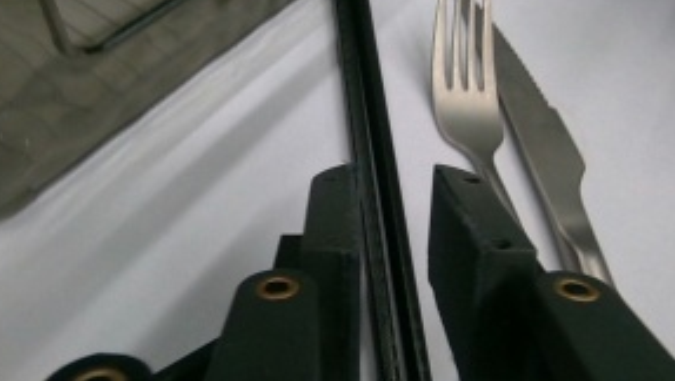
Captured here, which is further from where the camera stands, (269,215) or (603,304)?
(269,215)

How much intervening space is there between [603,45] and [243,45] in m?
0.145

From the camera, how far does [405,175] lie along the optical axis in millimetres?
148

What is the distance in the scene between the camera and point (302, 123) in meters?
0.156

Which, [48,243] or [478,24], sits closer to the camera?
[48,243]

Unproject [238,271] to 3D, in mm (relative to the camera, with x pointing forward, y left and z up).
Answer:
(128, 24, -20)

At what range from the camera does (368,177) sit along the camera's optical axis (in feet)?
0.464

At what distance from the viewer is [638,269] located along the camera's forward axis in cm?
14.7

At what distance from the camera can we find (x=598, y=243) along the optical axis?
14.4cm

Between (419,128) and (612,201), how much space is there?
0.065 metres

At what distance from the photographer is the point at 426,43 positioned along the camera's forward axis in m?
0.187

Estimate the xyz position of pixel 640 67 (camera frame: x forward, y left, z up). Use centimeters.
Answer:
(20.0, -12.3, 5.0)

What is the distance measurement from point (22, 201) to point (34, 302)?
0.085 feet

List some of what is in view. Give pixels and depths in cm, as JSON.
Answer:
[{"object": "knife", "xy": [546, 146], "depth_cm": 16.3}, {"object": "black chopsticks", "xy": [370, 107], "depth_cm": 16.0}, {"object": "fork", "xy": [462, 90], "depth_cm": 17.1}]

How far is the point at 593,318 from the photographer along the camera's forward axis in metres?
0.064

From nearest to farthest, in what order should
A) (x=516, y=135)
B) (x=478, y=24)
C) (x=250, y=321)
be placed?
(x=250, y=321) < (x=516, y=135) < (x=478, y=24)

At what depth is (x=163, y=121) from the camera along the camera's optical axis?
0.487 ft
